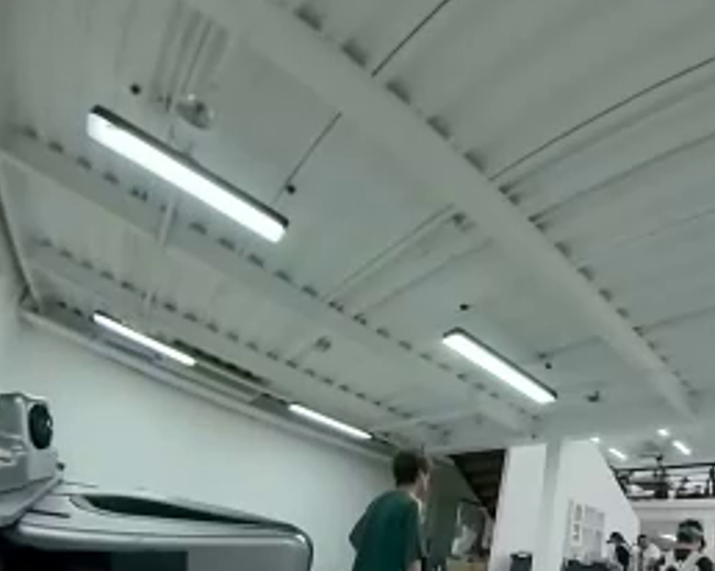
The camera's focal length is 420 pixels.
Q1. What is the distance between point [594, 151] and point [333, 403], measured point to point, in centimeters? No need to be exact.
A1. 473 centimeters

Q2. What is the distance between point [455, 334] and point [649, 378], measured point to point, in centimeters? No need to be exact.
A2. 181 centimeters

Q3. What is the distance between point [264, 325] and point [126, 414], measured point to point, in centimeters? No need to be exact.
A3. 253 centimeters

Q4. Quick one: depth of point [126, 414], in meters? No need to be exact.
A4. 5.60 meters

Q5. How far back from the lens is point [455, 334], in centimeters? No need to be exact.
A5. 314 centimeters

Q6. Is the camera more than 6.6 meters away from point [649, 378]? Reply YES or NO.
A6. NO

